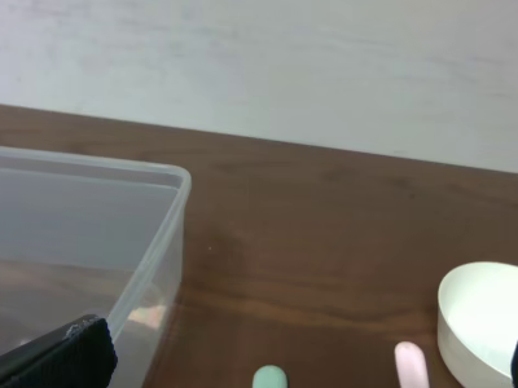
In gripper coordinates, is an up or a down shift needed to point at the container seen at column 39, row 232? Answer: down
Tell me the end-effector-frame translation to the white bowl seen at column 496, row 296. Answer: right 15.4 centimeters / down 14.2 centimeters / forward 21.0 centimeters
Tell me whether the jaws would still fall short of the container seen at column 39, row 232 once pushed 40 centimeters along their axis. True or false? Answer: false
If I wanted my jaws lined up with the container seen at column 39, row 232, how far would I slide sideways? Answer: left 21.2 centimeters
